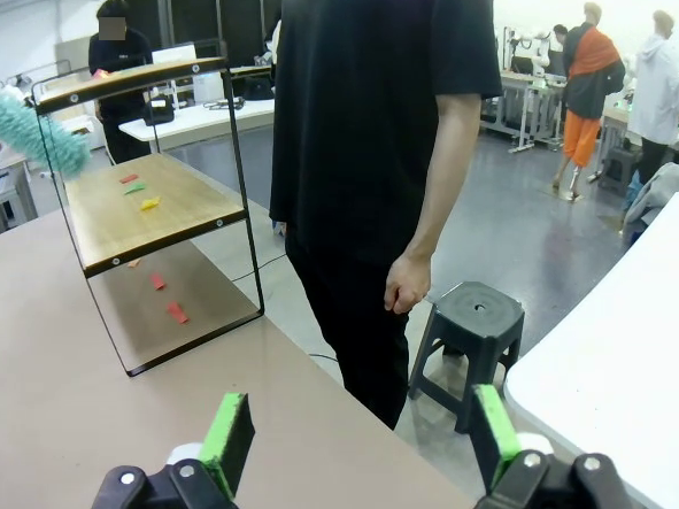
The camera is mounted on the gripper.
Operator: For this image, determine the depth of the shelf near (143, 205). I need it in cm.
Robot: 53.0
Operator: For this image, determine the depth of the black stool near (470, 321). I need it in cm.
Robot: 121.8
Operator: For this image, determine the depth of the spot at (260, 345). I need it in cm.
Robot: 52.3
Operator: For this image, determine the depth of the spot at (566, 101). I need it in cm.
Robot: 288.4
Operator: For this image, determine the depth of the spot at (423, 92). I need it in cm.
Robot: 58.9
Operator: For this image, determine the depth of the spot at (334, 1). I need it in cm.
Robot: 55.0
